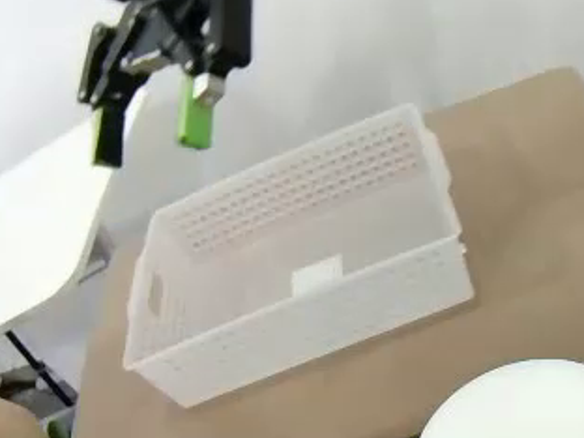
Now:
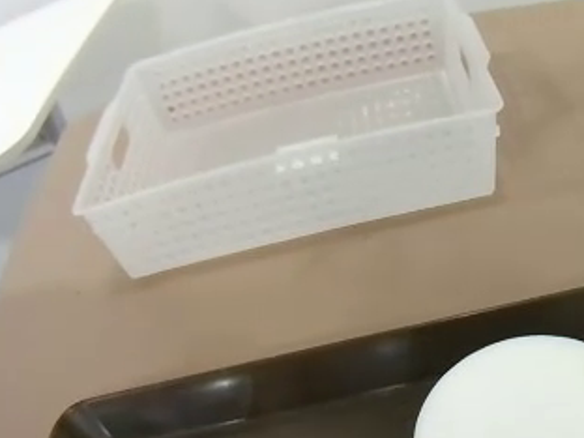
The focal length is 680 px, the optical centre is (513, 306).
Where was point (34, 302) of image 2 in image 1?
[106, 432]
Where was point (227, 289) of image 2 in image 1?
[262, 410]
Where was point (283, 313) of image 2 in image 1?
[309, 428]
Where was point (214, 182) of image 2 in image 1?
[234, 329]
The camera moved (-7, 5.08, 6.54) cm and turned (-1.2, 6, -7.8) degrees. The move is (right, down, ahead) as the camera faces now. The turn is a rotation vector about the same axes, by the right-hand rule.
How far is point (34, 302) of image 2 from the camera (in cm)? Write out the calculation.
Same point in image 1: (106, 432)
Lens distortion: too large to triangulate
Depth ≈ 41.5 cm
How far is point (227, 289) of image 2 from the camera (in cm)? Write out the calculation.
Same point in image 1: (262, 410)
Lens distortion: too large to triangulate
Depth ≈ 40.8 cm
